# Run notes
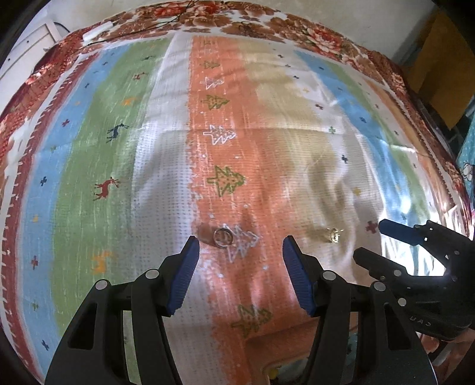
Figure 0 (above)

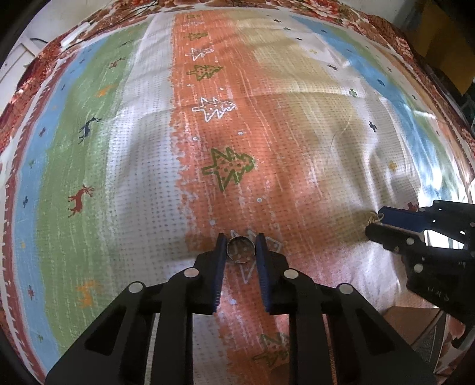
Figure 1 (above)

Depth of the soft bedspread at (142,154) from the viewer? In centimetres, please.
13.7 centimeters.
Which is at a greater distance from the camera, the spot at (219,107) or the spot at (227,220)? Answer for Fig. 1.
The spot at (219,107).
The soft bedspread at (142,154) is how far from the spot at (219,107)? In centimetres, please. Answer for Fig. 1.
8.5 centimeters.
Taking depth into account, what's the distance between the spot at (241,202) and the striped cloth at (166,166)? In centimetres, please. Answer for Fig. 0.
9.4 centimeters.
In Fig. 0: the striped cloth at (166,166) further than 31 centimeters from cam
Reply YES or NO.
NO.
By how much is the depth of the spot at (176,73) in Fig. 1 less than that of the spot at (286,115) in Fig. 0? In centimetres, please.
8.8 centimeters.
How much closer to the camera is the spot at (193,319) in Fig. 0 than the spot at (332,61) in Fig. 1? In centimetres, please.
8.7 centimeters.
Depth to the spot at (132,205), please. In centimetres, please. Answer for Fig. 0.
16.5 centimeters.
